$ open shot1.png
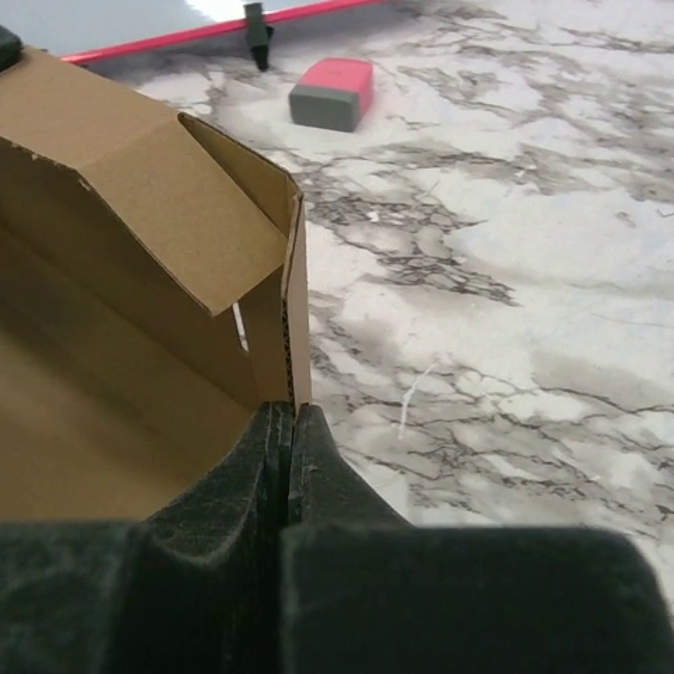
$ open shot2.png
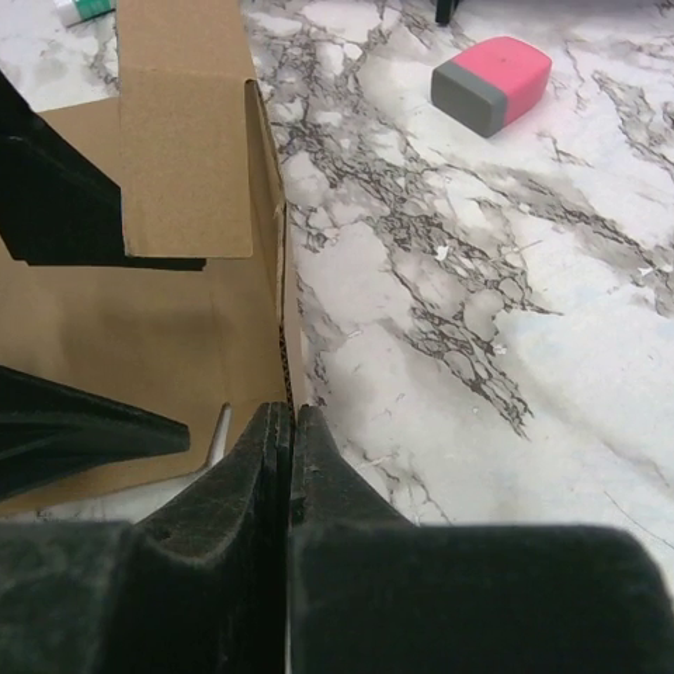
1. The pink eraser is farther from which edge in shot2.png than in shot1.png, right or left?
left
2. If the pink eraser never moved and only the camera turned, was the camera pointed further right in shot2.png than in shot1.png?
no
